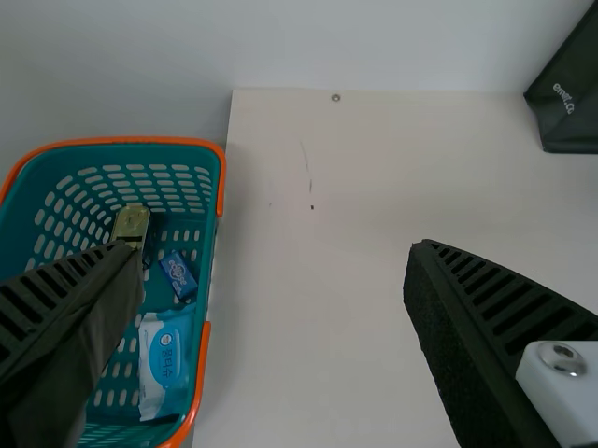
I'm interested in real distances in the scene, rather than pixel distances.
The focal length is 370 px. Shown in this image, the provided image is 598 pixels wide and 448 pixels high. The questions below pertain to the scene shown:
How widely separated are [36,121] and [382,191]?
623 mm

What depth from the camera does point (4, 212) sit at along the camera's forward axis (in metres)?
0.423

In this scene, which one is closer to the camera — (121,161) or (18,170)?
(18,170)

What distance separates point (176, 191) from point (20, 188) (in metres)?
0.201

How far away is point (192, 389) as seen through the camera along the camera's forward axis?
33.9cm

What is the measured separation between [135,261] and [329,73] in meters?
0.529

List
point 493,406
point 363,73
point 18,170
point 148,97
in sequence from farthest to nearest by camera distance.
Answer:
point 148,97 > point 363,73 > point 18,170 > point 493,406

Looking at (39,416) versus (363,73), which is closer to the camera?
(39,416)

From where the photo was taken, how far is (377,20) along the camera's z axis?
0.491 m

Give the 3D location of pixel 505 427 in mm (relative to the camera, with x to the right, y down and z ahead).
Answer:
(35, 35, 61)

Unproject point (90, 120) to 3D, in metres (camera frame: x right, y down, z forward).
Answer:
(-0.378, -0.176, 0.654)

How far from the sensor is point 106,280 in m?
0.092

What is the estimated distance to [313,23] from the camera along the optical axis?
1.629 ft

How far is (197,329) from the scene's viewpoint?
14.35 inches

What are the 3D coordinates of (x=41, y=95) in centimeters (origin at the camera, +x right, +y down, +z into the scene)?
(-42.8, -20.4, 60.0)

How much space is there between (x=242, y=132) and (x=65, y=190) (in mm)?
267

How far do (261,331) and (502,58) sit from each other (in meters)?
0.524

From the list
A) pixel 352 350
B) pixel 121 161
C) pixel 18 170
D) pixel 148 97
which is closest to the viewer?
pixel 352 350

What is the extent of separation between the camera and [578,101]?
0.499 metres

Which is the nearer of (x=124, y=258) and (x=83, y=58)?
(x=124, y=258)

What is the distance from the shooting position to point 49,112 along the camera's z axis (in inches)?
24.86

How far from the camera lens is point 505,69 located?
560 millimetres

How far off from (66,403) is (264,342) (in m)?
0.361
